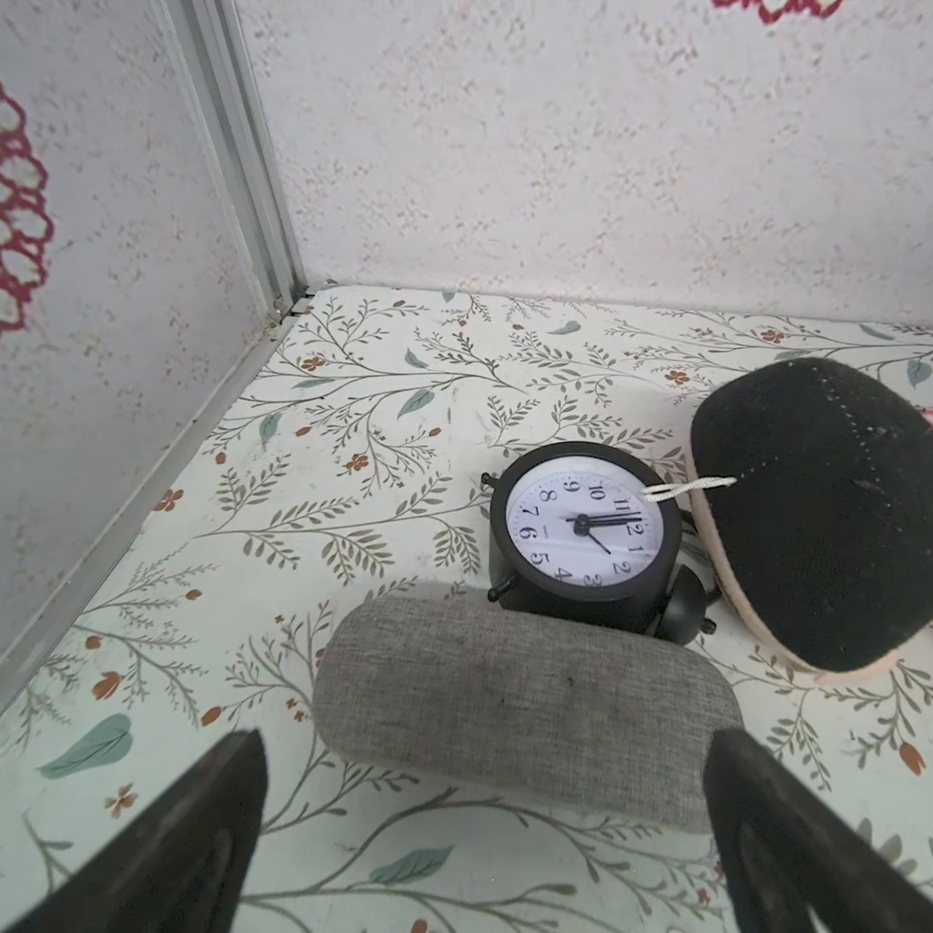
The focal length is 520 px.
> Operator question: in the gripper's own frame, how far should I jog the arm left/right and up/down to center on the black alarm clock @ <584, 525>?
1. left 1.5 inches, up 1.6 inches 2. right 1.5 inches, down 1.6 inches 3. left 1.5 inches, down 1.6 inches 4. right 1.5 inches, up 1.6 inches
2.
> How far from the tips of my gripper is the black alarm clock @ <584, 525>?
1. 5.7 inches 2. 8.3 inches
1.
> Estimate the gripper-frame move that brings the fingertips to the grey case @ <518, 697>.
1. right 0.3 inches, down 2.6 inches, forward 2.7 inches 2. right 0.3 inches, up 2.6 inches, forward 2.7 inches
1.
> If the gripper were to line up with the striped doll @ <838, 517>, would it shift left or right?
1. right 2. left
1.
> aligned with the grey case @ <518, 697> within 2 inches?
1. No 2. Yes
1.
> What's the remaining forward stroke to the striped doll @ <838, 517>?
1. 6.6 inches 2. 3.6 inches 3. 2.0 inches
2.
